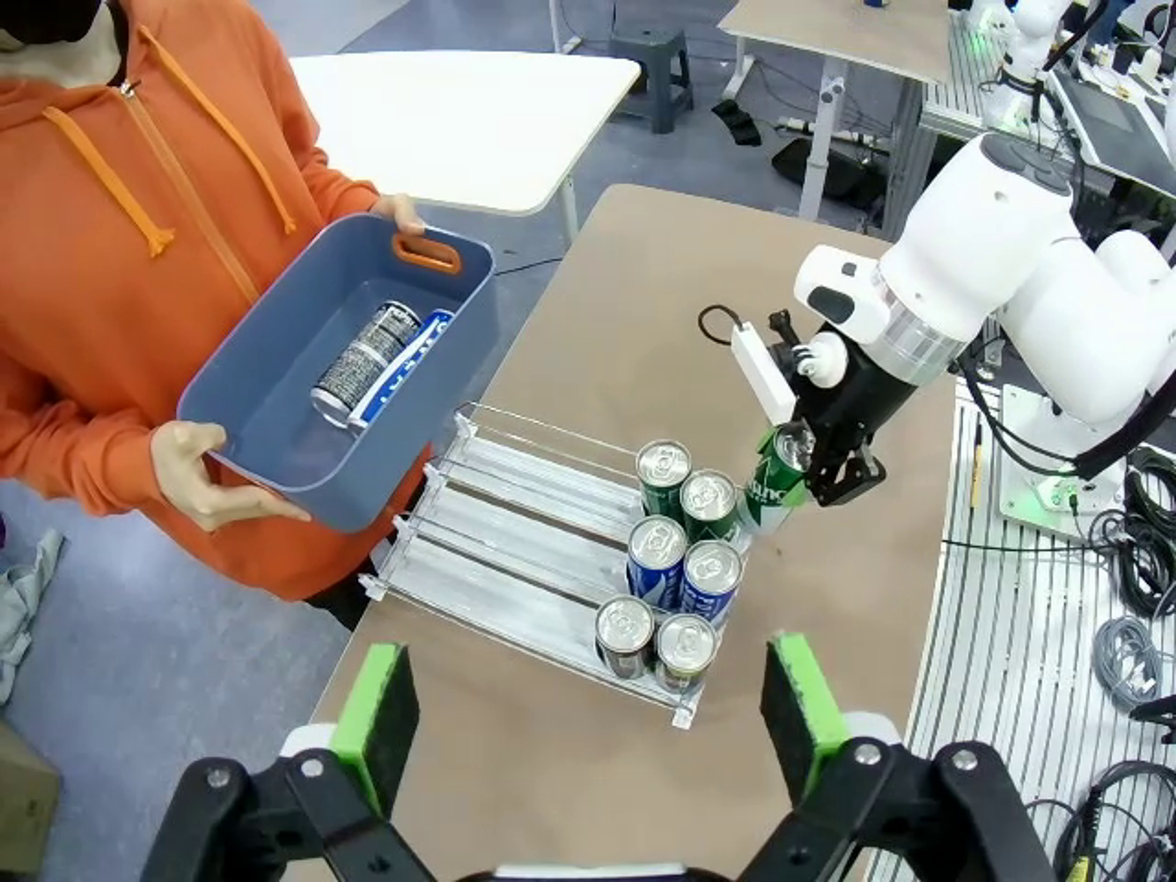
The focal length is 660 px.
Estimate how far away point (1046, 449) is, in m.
0.789
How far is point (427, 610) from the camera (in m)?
0.696
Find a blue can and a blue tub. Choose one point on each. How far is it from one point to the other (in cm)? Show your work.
Blue can: pixel (658, 537), depth ≈ 57.2 cm
Blue tub: pixel (300, 340), depth ≈ 62.0 cm
Offset in the image plane ≈ 40.0 cm
Depth offset = 62.0 - 57.2 = 4.8 cm
Distance = √(offset in the image plane² + depth offset²) = √(40.0² + 4.8²) = 40.3 cm
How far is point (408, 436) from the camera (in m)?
0.554
